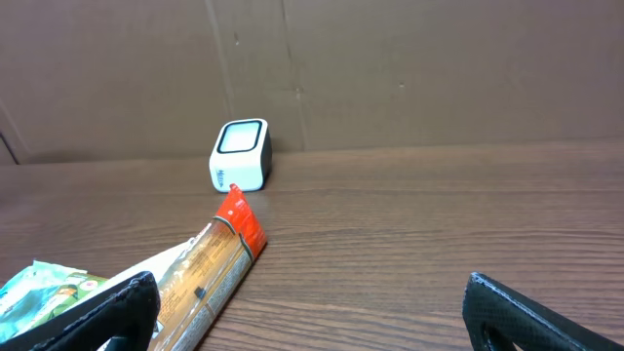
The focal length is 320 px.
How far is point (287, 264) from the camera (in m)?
0.37
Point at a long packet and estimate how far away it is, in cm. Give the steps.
Position in the image: (205, 274)
Edge pixels: (177, 257), (230, 293)
Apparent size = √((230 − 177)² + (293 − 257)²) = 64 px
Physical size ≈ 6.6 cm
Distance from the camera = focal length × physical size ÷ apparent size = 320 × 6.6 ÷ 64 = 33.0 cm
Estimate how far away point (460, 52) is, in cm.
52.3
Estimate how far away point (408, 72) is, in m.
0.56
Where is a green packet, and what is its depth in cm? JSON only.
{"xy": [81, 283], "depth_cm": 31.9}
